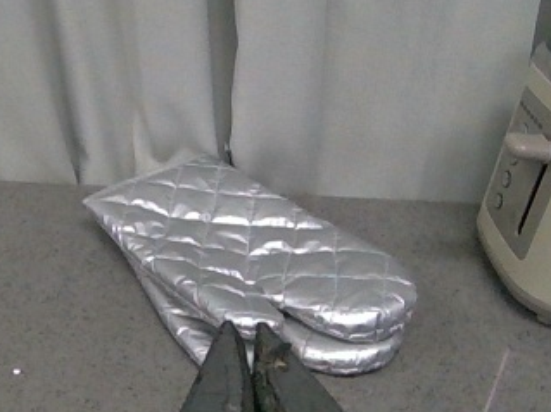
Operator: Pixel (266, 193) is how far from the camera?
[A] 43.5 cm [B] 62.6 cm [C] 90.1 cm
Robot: B
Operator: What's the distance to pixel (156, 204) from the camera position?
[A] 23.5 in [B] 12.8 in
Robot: A
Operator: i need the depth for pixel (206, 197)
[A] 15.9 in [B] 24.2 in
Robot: B
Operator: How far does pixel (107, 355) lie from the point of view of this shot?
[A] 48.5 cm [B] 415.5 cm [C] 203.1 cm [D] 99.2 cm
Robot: A
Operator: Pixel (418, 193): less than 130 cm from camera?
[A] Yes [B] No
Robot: A
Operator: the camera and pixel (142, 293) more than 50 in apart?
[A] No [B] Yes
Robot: A
